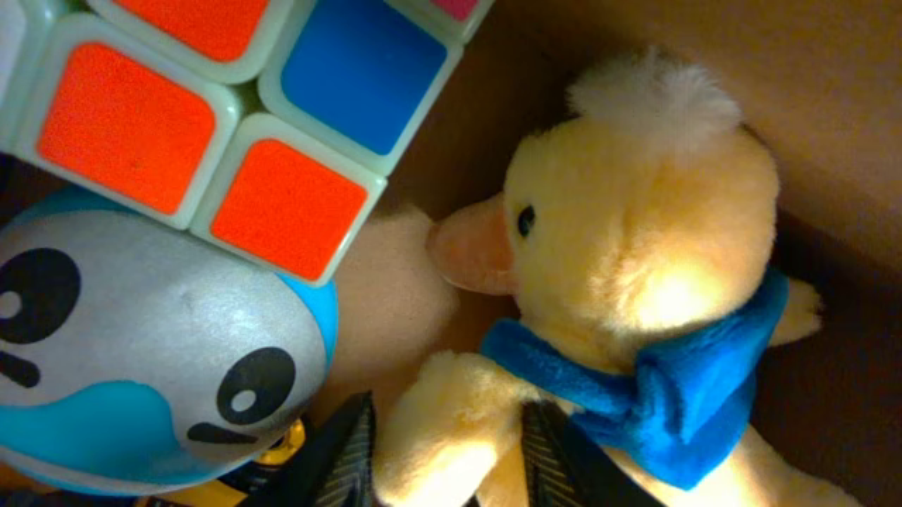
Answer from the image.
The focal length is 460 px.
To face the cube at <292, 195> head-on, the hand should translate 1.9 centimetres left and 5.4 centimetres up.
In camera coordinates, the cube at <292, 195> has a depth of 5.7 centimetres.
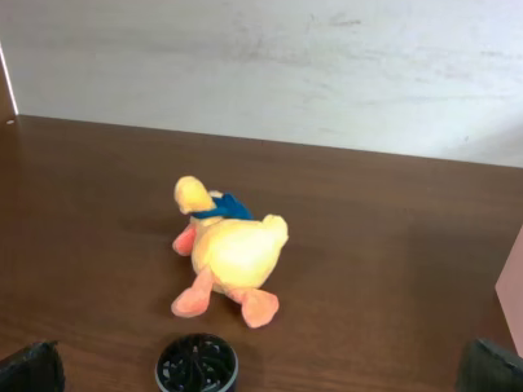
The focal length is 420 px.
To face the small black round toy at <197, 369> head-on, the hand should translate 4.0 centimetres left and 12.8 centimetres down.
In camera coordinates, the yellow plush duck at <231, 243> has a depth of 32.3 centimetres.
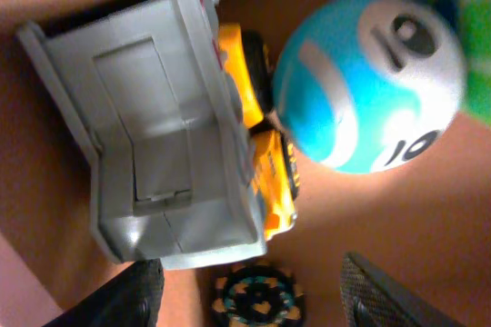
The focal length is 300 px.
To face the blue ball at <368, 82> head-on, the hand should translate 3.1 centimetres right and 5.8 centimetres up.
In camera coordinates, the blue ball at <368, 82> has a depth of 7.6 centimetres.
